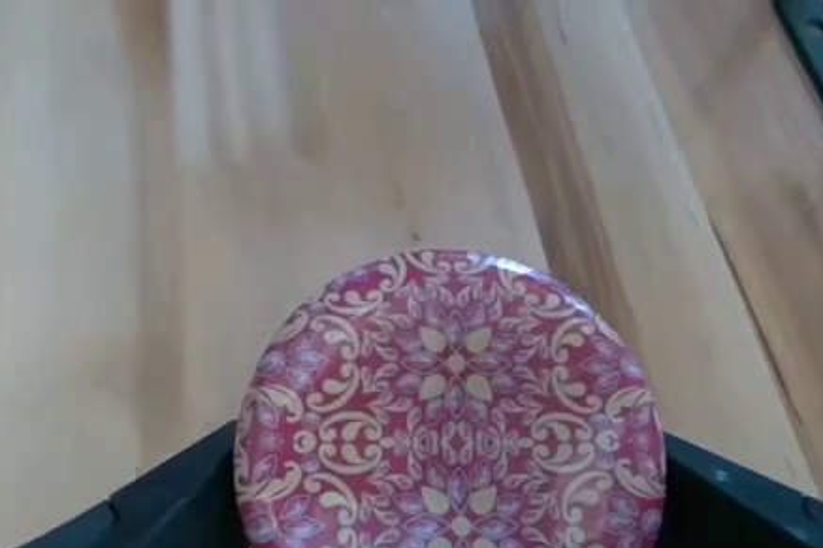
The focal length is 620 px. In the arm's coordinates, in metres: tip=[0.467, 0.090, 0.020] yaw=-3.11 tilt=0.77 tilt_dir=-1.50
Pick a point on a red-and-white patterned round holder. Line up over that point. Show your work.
Red-and-white patterned round holder: pixel (449, 454)
Spot straight below the gripper: (446, 445)
Gap right in the picture ≈ -0.001 m
Gap up in the picture ≈ -0.007 m
Picture right, in the arm's axes = (cos(yaw), sin(yaw)) = (cos(-3.11), sin(-3.11)) = (-1.000, -0.032)
Picture up, in the arm's axes = (-sin(yaw), cos(yaw)) = (0.032, -1.000)
Move = gap right × picture right + gap up × picture up = -0.001 × (-1.000, -0.032) + (-0.007) × (0.032, -1.000) = (0.001, 0.007) m
New position = tip + move = (0.467, 0.090) + (0.001, 0.007) = (0.468, 0.097) m
Length of the move = √(0.001² + 0.007²) = 0.007 m
Lined up before the move (within 0.02 m)? 0.007 < 0.02, so yes
